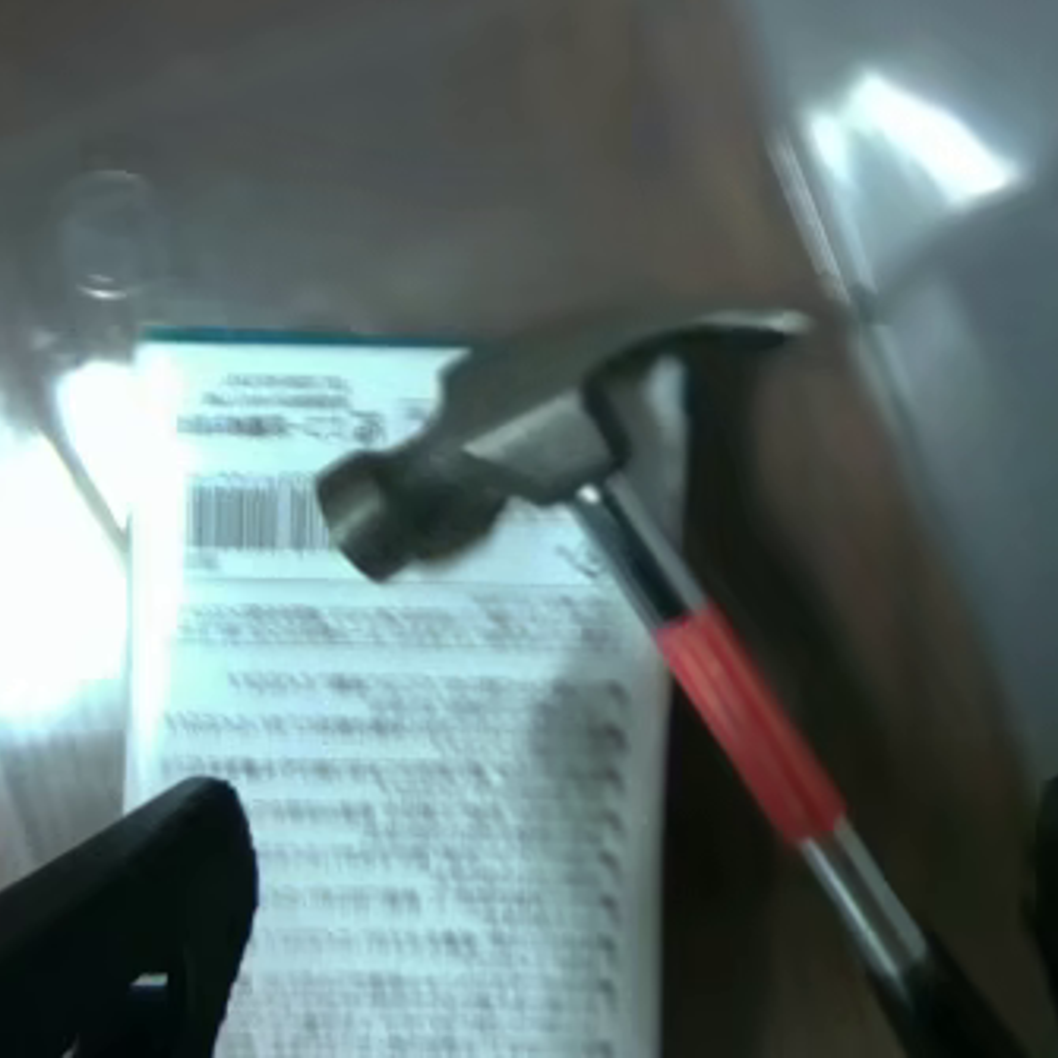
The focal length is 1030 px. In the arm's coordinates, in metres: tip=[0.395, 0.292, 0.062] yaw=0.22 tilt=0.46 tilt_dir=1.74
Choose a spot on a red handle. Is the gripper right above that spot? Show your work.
Red handle: pixel (727, 690)
Where the gripper would land: (615, 758)
Error right in the picture ≈ 0.014 m
Error up in the picture ≈ 0.010 m
Picture right, in the arm's axes = (cos(yaw), sin(yaw)) = (cos(0.22), sin(0.22)) = (0.976, 0.218)
Picture up, in the arm's axes = (-sin(yaw), cos(yaw)) = (-0.218, 0.976)
Move = error right * picture right + error up * picture up = 0.014 * (0.976, 0.218) + 0.010 * (-0.218, 0.976) = (0.011, 0.013) m
New position = tip + move = (0.395, 0.292) + (0.011, 0.013) = (0.406, 0.305) m
Length of the move = sqrt(0.011^2 + 0.013^2) = 0.017 m
Lined up (within 0.02 m)? 0.017 < 0.02, so yes
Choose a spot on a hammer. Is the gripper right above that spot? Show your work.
Hammer: pixel (522, 440)
Where the gripper would land: (615, 758)
Error right in the picture ≈ -0.012 m
Error up in the picture ≈ 0.042 m
Picture right, in the arm's axes = (cos(yaw), sin(yaw)) = (cos(0.22), sin(0.22)) = (0.976, 0.218)
Picture up, in the arm's axes = (-sin(yaw), cos(yaw)) = (-0.218, 0.976)
Move = error right * picture right + error up * picture up = -0.012 * (0.976, 0.218) + 0.042 * (-0.218, 0.976) = (-0.021, 0.038) m
New position = tip + move = (0.395, 0.292) + (-0.021, 0.038) = (0.374, 0.330) m
Length of the move = sqrt((-0.021)^2 + 0.038^2) = 0.043 m
Lined up (within 0.02 m)? 0.043 >= 0.02, so no
